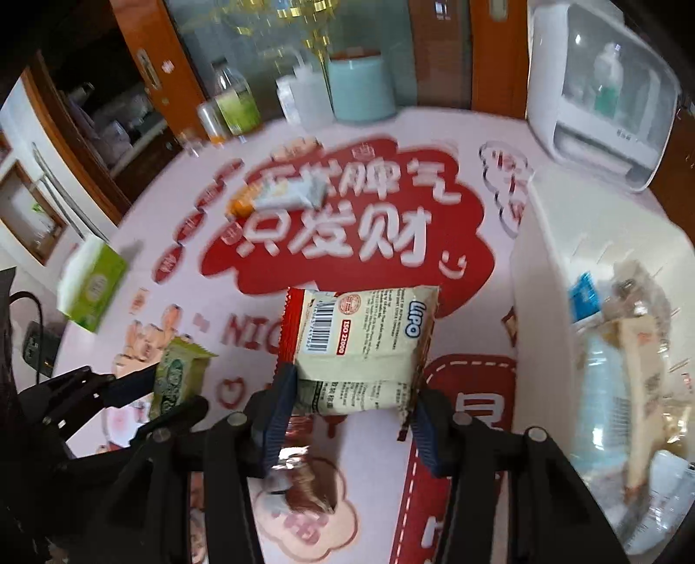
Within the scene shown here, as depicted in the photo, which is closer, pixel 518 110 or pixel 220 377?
pixel 220 377

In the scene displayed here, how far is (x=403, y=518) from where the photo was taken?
13.3 cm

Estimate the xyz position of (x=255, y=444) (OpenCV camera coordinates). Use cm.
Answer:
(-2.9, 4.6, 7.1)

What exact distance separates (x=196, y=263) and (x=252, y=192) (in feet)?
0.375

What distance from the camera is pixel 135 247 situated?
0.355 m

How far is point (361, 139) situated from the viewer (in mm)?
366

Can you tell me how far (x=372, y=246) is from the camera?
0.823ft

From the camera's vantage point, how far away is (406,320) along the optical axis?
0.108m

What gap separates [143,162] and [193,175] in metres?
1.048

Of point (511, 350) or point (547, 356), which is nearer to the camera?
point (547, 356)

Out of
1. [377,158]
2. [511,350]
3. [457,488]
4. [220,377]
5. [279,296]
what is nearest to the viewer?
[457,488]

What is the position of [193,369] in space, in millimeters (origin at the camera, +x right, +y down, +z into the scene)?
(-97, 44, 142)

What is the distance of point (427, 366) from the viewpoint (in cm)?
18.6

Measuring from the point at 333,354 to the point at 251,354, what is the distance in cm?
13.0

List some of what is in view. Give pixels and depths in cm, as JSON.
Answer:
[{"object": "white bin", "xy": [544, 269], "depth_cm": 13.0}, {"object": "brown snack packet", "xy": [303, 481], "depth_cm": 14.4}]

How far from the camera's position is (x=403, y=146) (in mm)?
335

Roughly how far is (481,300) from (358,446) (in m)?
0.151

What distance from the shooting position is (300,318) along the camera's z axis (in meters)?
0.133
